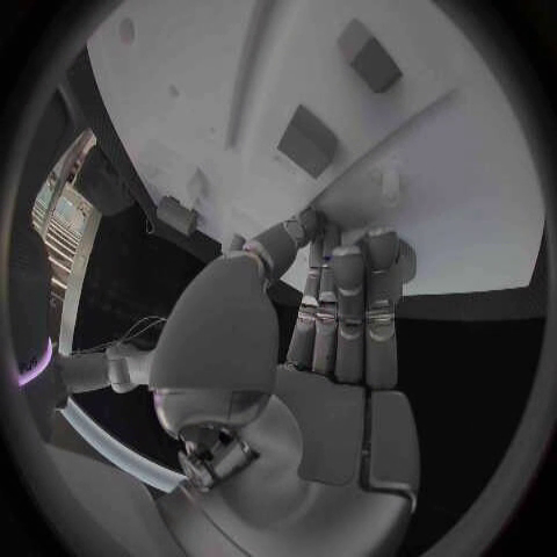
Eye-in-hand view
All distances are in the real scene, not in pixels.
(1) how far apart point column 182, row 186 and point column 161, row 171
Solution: 48 mm
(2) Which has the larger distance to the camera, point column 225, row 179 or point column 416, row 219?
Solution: point column 225, row 179
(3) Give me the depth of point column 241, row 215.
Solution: 156 mm
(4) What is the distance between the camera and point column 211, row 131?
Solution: 76 mm
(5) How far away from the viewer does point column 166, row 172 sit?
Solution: 127 mm
